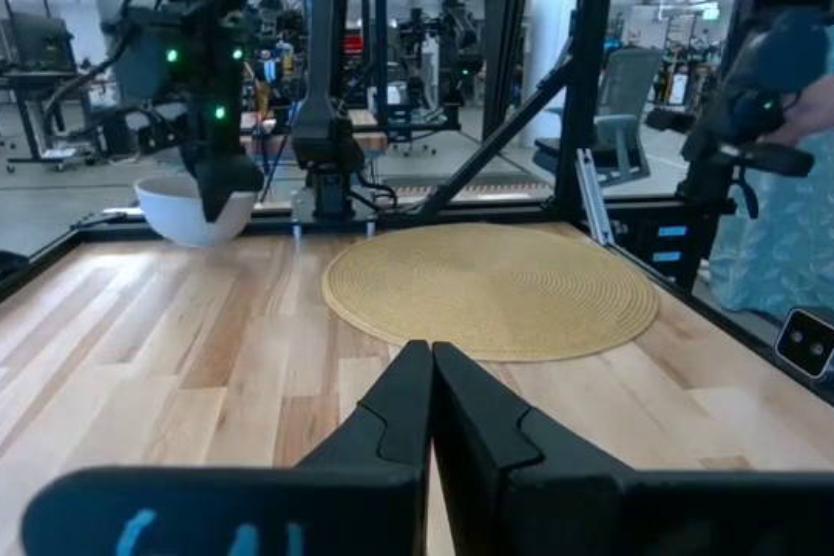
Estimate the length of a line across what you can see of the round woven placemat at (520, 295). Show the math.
Real span ≈ 36.8 cm
Endpoints: (324, 274), (656, 311)
Span in the image = √((656 − 324)² + (311 − 274)²) = 334 px
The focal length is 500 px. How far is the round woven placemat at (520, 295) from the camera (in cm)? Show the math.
Depth = focal length × real span ÷ span in the image = 500 × 36.8 ÷ 334 = 55.1 cm
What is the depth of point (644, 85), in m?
2.883
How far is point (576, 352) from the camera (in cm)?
44.2
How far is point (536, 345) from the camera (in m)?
0.455
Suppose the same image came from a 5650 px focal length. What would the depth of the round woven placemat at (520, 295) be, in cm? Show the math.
Depth = focal length × real span ÷ span in the image = 5650 × 36.8 ÷ 334 = 622.5 cm
